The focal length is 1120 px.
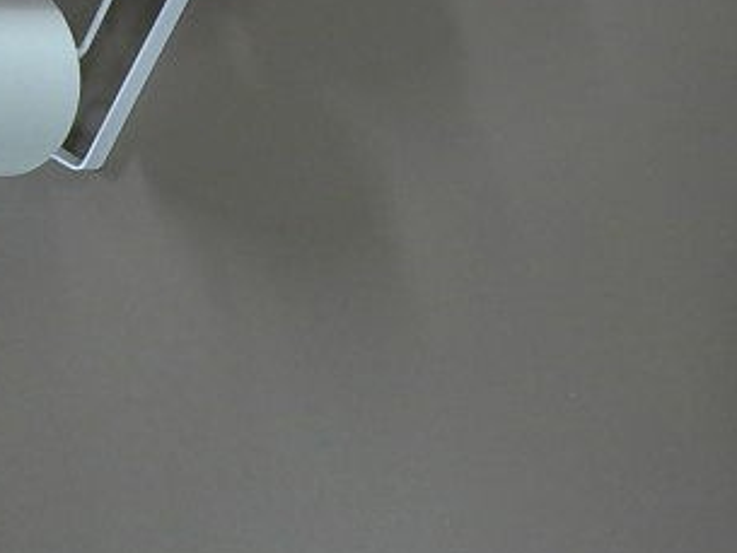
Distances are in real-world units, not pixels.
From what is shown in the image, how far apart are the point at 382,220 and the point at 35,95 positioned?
0.143 meters

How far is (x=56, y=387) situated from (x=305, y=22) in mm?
192

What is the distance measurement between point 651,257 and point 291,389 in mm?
159

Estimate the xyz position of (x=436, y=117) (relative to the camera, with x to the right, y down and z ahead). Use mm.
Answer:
(27, -64, 450)

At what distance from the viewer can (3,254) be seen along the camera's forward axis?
0.515 m

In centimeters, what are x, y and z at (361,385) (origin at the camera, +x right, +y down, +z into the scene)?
(-0.2, 4.4, 47.1)

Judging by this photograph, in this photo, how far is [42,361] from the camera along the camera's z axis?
1.688ft

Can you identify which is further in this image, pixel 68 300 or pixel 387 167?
pixel 68 300

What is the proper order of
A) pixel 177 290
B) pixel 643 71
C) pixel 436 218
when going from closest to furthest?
pixel 643 71
pixel 436 218
pixel 177 290

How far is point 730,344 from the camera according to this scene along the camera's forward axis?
423 mm

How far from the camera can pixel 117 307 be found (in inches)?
19.73

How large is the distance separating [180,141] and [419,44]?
11.1 centimetres

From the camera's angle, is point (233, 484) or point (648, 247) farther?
point (233, 484)

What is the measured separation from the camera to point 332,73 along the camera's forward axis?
461 millimetres

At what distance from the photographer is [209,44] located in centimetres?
47.6

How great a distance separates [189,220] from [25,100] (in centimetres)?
11.5

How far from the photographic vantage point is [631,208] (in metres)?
0.429

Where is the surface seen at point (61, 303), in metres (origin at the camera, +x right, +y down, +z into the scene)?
(-0.131, 0.010, 0.509)

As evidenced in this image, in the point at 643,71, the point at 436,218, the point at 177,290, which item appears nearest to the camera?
the point at 643,71

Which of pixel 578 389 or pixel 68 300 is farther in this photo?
pixel 68 300

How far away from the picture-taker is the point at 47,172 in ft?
1.657

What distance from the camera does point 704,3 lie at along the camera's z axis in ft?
1.352

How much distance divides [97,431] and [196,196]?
0.365ft
